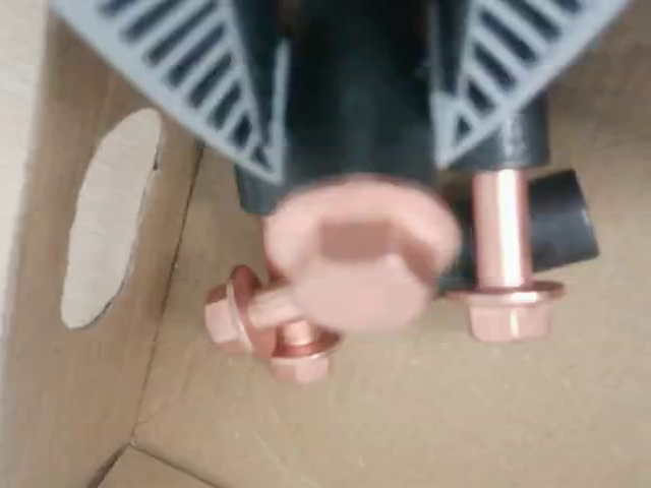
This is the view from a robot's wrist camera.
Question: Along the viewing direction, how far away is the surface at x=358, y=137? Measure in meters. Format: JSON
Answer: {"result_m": 0.110}

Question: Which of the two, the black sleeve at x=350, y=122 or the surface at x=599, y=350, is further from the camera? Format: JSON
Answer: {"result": "surface at x=599, y=350"}

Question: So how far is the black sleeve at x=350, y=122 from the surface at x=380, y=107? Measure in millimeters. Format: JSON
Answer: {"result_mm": 9}

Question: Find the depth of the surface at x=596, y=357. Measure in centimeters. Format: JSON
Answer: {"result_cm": 15.3}

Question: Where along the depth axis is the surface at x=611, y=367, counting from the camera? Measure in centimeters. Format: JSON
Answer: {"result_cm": 15.2}

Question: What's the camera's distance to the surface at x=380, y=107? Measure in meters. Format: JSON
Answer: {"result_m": 0.112}

